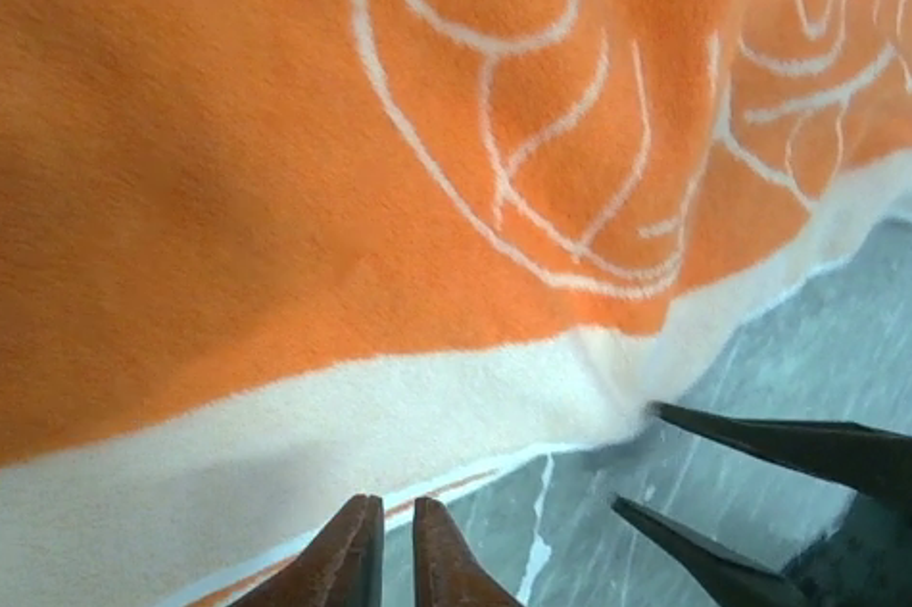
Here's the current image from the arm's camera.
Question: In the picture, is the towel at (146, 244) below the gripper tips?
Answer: no

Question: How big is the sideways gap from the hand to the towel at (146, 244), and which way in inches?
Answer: left by 1.8 inches

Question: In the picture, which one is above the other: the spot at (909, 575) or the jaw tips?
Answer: the jaw tips

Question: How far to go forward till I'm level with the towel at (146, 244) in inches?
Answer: approximately 1.6 inches

